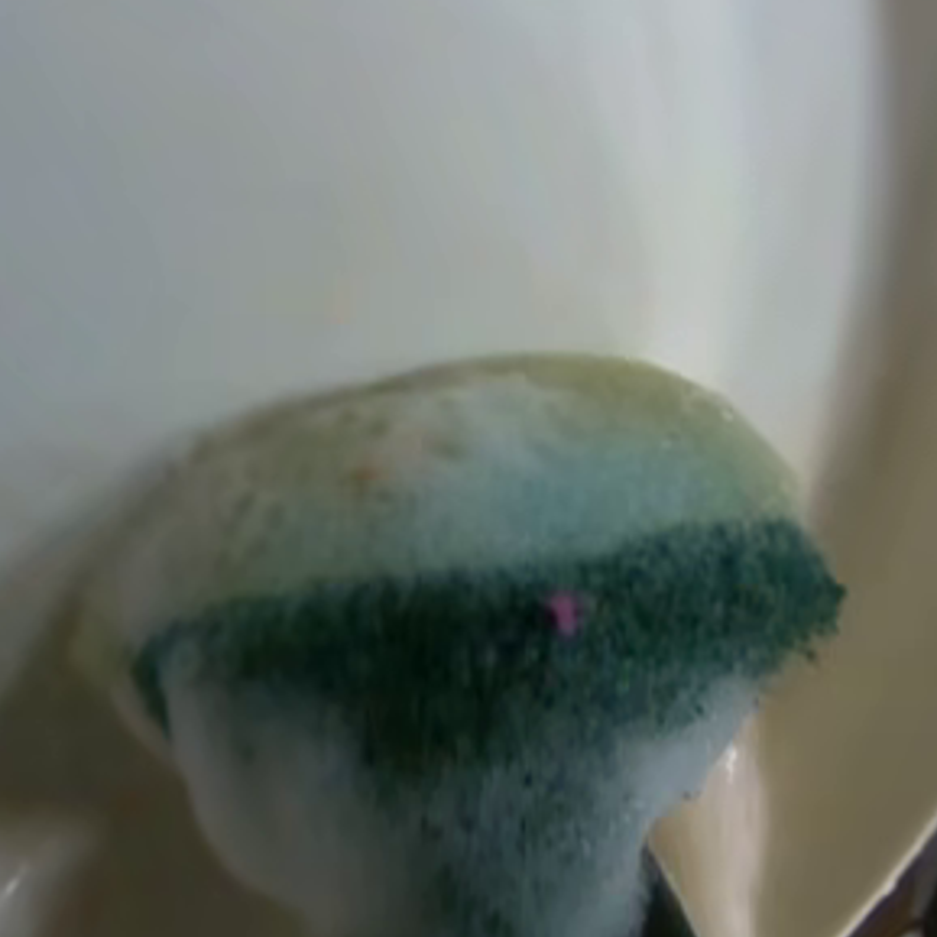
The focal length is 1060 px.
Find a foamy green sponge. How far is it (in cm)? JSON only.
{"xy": [478, 637], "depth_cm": 6.6}
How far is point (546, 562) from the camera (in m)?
0.07
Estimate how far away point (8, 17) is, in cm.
6.0
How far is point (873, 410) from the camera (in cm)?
10.5
